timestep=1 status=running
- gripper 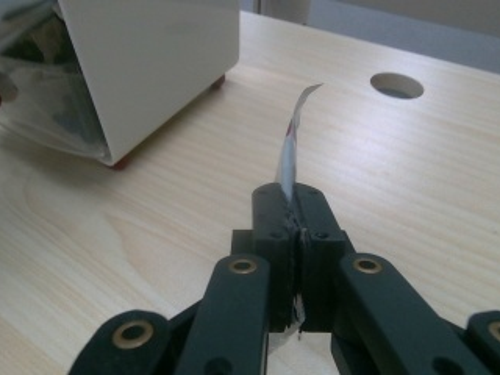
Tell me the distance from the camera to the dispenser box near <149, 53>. 0.196 metres
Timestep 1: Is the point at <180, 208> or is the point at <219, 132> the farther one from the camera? the point at <219, 132>
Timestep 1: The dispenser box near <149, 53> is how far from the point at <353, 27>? 1.949 metres
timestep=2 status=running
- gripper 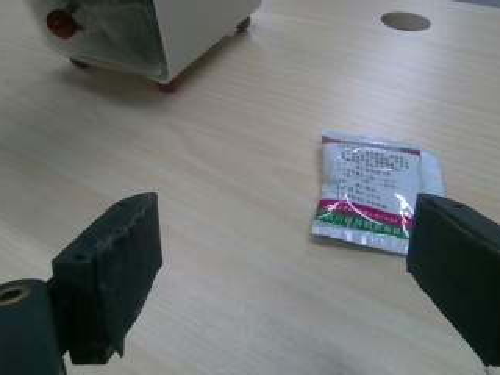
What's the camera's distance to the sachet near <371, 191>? 0.185 metres
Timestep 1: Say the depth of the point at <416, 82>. 0.324 metres
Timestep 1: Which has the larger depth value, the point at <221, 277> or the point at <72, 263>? the point at <72, 263>
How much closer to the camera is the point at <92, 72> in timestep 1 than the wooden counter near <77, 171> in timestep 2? 0.044 metres
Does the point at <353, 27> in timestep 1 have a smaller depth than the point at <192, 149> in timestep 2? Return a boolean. false
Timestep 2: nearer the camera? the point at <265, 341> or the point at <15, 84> the point at <265, 341>
